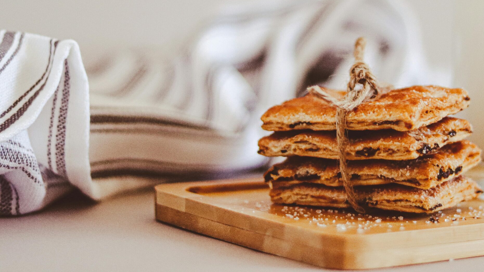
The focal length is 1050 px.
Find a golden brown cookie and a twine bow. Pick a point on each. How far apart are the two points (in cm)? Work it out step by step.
Golden brown cookie: pixel (381, 169), depth ~ 43.2 cm
Twine bow: pixel (347, 103), depth ~ 43.6 cm
Difference in the image plane ~ 3.0 cm
Depth difference = 43.6 - 43.2 = 0.4 cm
Straight-line distance = sqrt(difference in the image plane**2 + depth difference**2) = sqrt(3.0**2 + 0.4**2) = 3.0 cm
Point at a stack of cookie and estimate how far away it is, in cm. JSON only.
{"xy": [377, 151], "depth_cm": 42.8}
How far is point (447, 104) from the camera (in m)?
0.448
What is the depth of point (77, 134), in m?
0.484
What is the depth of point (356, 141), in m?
0.435
